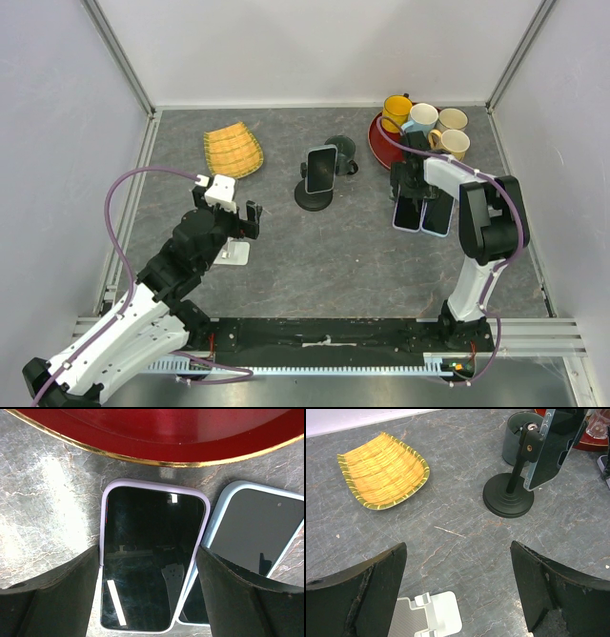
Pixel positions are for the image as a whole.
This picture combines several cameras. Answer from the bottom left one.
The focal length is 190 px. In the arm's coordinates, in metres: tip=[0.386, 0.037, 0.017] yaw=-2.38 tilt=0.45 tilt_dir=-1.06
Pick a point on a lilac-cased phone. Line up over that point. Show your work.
Lilac-cased phone: at (152, 551)
Going straight down, the gripper lands at: (148, 549)
Error right in the image: about 0.002 m
Error up in the image: about 0.001 m
Image right, in the arm's axes = (cos(yaw), sin(yaw)) = (cos(-2.38), sin(-2.38)) = (-0.724, -0.690)
Image up, in the arm's axes = (-sin(yaw), cos(yaw)) = (0.690, -0.724)
Move = error right * image right + error up * image up = 0.002 * (-0.724, -0.690) + 0.001 * (0.690, -0.724) = (-0.001, -0.002) m
Target = tip + move = (0.386, 0.037) + (-0.001, -0.002) = (0.385, 0.035) m
Distance to move = sqrt((-0.001)^2 + (-0.002)^2) = 0.002 m
Already lined up (within 0.02 m)? 0.002 < 0.02, so yes
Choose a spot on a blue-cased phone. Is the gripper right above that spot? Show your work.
Blue-cased phone: at (251, 532)
Going straight down, the gripper lands at: (148, 549)
Error right in the image: about 0.084 m
Error up in the image: about 0.011 m
Image right, in the arm's axes = (cos(yaw), sin(yaw)) = (cos(-2.38), sin(-2.38)) = (-0.724, -0.690)
Image up, in the arm's axes = (-sin(yaw), cos(yaw)) = (0.690, -0.724)
Move = error right * image right + error up * image up = 0.084 * (-0.724, -0.690) + 0.011 * (0.690, -0.724) = (-0.053, -0.066) m
Target = tip + move = (0.386, 0.037) + (-0.053, -0.066) = (0.333, -0.029) m
Distance to move = sqrt((-0.053)^2 + (-0.066)^2) = 0.085 m
Lined up (within 0.02 m)? 0.085 >= 0.02, so no
